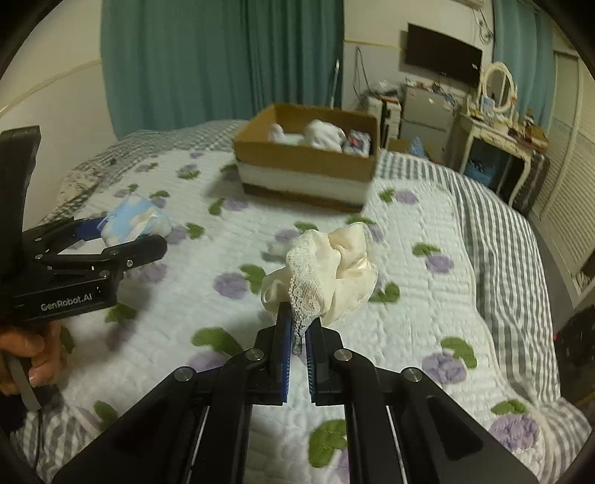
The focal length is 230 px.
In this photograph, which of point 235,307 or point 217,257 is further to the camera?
point 217,257

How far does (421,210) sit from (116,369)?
0.481 meters

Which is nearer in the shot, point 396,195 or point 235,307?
point 235,307

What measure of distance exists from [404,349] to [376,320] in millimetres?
47

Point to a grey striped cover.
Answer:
(495, 223)

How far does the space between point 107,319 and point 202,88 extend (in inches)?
67.39

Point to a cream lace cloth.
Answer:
(327, 272)

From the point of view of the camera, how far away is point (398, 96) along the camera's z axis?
1.349 m

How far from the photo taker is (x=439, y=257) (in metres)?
0.285

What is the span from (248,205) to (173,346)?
0.254 m

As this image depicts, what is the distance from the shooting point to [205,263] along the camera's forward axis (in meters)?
0.284

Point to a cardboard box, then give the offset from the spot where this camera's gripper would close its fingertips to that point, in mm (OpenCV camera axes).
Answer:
(309, 156), offset (16, -166, 173)

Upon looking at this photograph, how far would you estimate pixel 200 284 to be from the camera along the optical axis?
0.853 feet

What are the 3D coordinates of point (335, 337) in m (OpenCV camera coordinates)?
(0.015, 0.033, 0.082)

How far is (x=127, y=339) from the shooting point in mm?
179

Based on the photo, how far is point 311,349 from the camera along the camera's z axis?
76 millimetres

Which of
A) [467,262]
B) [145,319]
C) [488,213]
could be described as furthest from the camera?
[488,213]

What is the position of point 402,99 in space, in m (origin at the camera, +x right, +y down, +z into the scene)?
(0.810, -1.162, 1.353)

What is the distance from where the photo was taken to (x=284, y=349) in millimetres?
74

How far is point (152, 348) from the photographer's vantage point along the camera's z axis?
0.179 m
